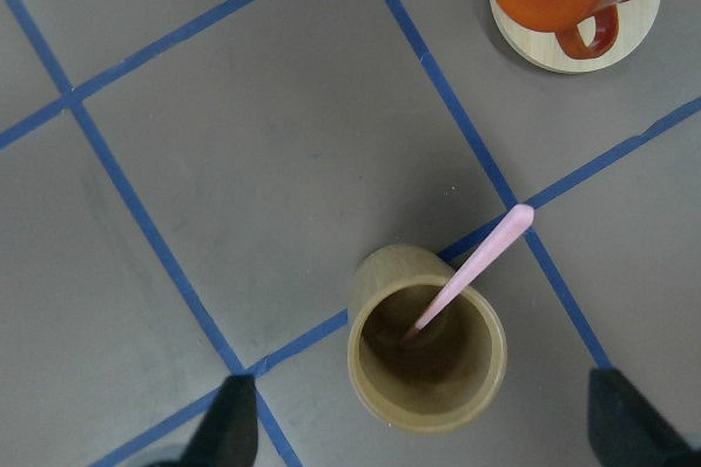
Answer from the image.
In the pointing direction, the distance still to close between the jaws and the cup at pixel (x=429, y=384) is 0.16 m.
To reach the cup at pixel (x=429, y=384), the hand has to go right.
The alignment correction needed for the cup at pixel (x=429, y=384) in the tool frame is 0.02 m right and 0.08 m down.
